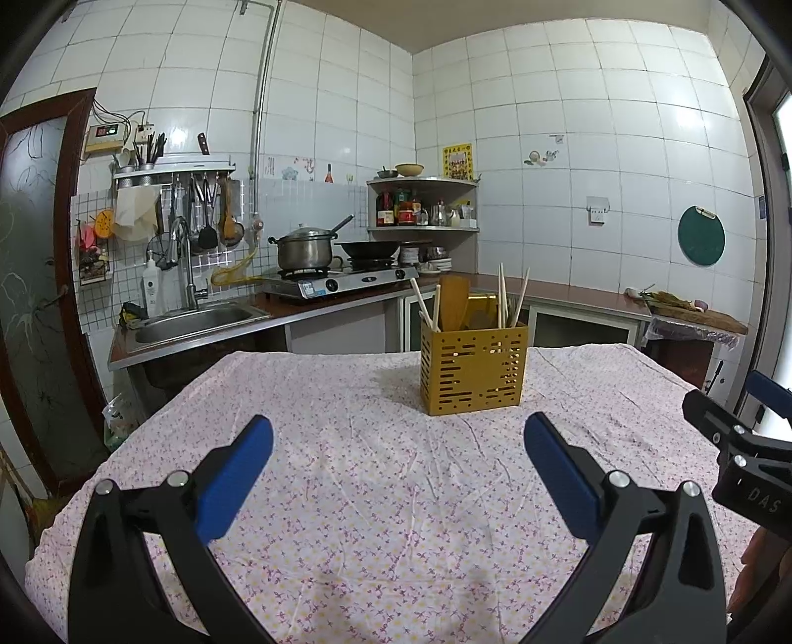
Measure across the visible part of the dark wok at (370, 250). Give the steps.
Real size: about 26.7 cm
Edge pixels: (344, 250), (396, 250)
Size in the image = 396 - 344 = 52 px
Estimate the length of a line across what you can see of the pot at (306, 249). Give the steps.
Real size: about 18.1 cm
Edge pixels: (310, 227), (320, 269)
Size in the image = sqrt((320 - 310)^2 + (269 - 227)^2) = 43 px
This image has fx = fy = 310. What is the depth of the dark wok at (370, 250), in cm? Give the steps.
Distance from the camera = focal length * real size / size in the image = 310 * 26.7 / 52 = 159.2 cm
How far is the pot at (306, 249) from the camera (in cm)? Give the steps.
Distance from the camera = focal length * real size / size in the image = 310 * 18.1 / 43 = 130.5 cm
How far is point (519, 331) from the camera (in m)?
0.421
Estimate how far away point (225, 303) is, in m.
1.211
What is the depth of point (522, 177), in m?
1.678
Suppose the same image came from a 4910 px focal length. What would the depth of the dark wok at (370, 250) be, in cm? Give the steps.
Distance from the camera = focal length * real size / size in the image = 4910 * 26.7 / 52 = 2521.1 cm
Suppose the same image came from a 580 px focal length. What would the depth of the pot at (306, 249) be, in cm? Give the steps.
Distance from the camera = focal length * real size / size in the image = 580 * 18.1 / 43 = 244.1 cm
